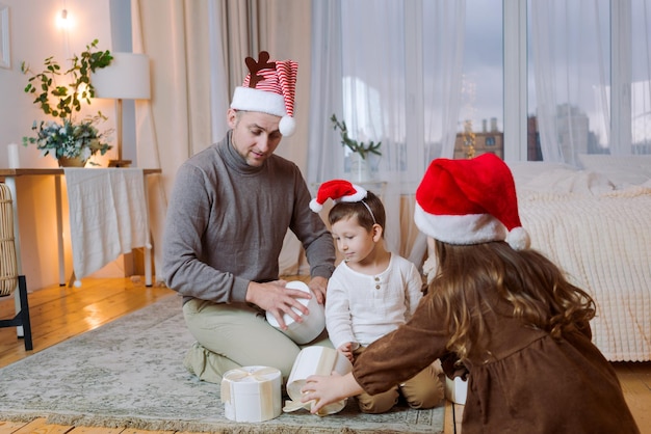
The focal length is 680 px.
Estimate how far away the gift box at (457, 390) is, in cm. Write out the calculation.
Edge pixels: (456, 376), (456, 404)
Actual size ≈ 7.8 cm
Size in pixels = 404 − 376 = 28 px
Depth = focal length × actual size ÷ size in pixels = 680 × 7.8 ÷ 28 = 189.4 cm
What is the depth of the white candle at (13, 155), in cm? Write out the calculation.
Edge pixels: (12, 143), (14, 168)
Actual size ≈ 12.8 cm
Size in pixels = √((14 − 12)² + (168 − 143)²) = 25 px
Depth = focal length × actual size ÷ size in pixels = 680 × 12.8 ÷ 25 = 348.2 cm
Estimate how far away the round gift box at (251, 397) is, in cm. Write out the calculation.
Edge pixels: (220, 394), (281, 394)
Actual size ≈ 15.8 cm
Size in pixels = 281 − 220 = 61 px
Depth = focal length × actual size ÷ size in pixels = 680 × 15.8 ÷ 61 = 176.1 cm
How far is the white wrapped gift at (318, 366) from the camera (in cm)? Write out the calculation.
Edge pixels: (321, 345), (321, 416)
Actual size ≈ 18.6 cm
Size in pixels = 416 − 345 = 71 px
Depth = focal length × actual size ÷ size in pixels = 680 × 18.6 ÷ 71 = 178.1 cm
